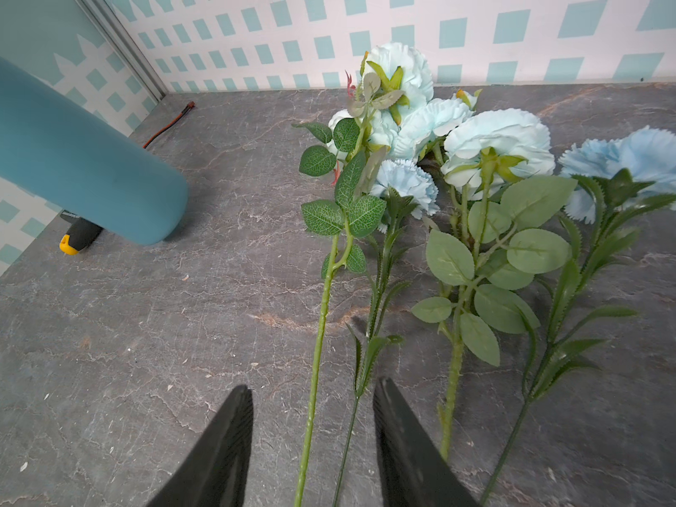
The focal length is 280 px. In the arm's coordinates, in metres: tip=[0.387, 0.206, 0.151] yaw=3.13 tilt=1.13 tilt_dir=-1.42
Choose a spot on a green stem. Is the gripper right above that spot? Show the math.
Green stem: at (355, 395)
Spot straight below the gripper: (370, 443)
Offset right in the picture ≈ -0.004 m
Offset up in the picture ≈ 0.025 m
Picture right, in the arm's axes = (cos(yaw), sin(yaw)) = (cos(3.13), sin(3.13)) = (-1.000, 0.012)
Picture up, in the arm's axes = (-sin(yaw), cos(yaw)) = (-0.012, -1.000)
Move = offset right × picture right + offset up × picture up = -0.004 × (-1.000, 0.012) + 0.025 × (-0.012, -1.000) = (0.004, -0.025) m
Target = tip + move = (0.387, 0.206) + (0.004, -0.025) = (0.391, 0.181) m
Length of the move = √(0.004² + (-0.025)²) = 0.025 m
Lined up (within 0.02 m)? 0.025 ≥ 0.02, so no
